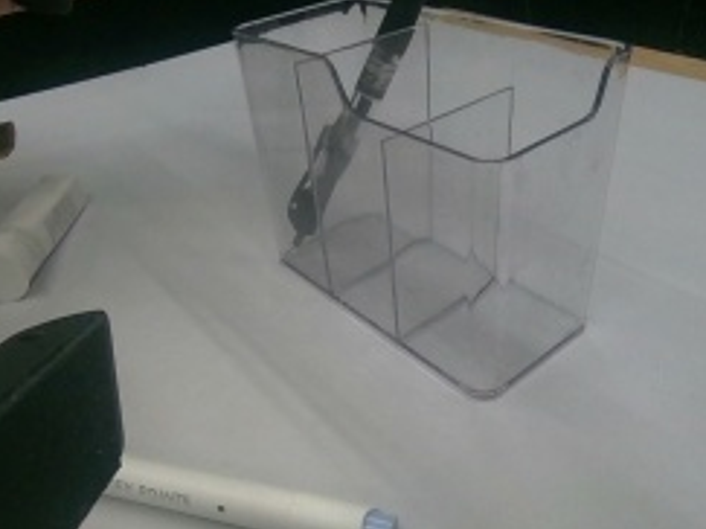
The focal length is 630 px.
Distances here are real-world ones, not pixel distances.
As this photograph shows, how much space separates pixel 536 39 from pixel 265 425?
152 mm

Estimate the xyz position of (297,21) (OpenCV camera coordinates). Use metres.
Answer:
(-0.021, -0.094, 0.249)

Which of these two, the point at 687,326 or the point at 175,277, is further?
the point at 175,277

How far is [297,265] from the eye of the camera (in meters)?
0.28

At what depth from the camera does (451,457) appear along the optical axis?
0.625ft

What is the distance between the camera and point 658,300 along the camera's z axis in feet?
0.80

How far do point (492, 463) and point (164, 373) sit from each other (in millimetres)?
123

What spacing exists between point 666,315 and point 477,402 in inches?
3.37

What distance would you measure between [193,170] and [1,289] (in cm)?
13.6

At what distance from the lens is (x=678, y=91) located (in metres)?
0.41

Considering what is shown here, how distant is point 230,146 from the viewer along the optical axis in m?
0.40

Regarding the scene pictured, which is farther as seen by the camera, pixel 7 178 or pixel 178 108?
pixel 178 108

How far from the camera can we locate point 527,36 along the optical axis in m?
0.20

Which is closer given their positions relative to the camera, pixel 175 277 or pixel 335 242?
pixel 335 242

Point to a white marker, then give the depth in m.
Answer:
[242,501], 0.172 m

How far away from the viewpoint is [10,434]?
0.210ft

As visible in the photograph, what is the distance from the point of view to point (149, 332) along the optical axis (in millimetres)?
255

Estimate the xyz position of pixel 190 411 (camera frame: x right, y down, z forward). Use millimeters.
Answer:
(-56, 51, 217)
